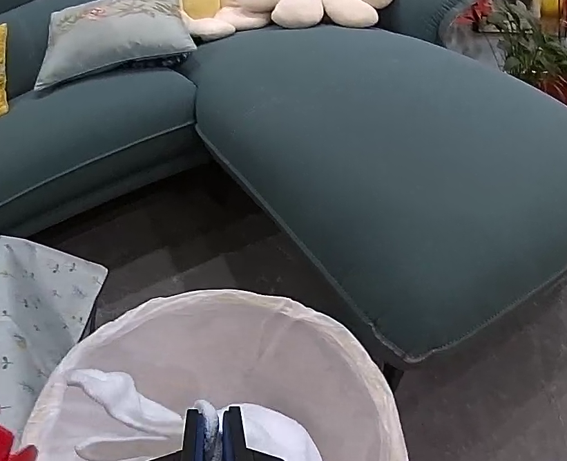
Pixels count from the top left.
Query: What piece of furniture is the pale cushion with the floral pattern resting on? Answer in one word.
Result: Sofa
Query: i need the depth for the point @ (129, 399)
Tell me briefly.
Result: Close to 12.4 centimeters.
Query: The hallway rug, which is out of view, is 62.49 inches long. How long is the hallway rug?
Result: 62.49 inches
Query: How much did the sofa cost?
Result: I can't tell the sofa's price from the photo.
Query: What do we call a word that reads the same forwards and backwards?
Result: A word that reads the same in both directions is called a palindrome.
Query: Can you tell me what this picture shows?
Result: A gripper holds something soft and pale over a round, light-coloured fabric-lined basket, with a dark teal sofa, cushions and plush toys behind it and a plant in the corner.
